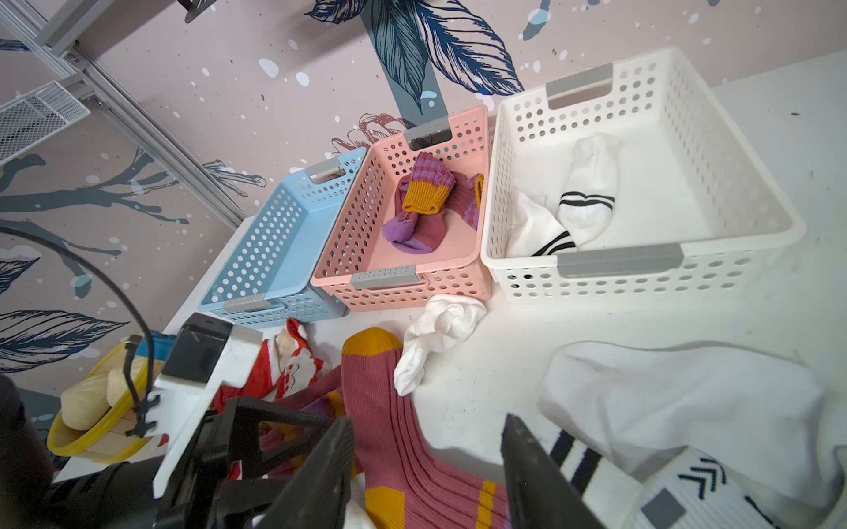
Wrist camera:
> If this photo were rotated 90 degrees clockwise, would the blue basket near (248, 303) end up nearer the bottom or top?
top
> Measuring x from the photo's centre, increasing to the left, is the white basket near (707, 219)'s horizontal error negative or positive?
negative
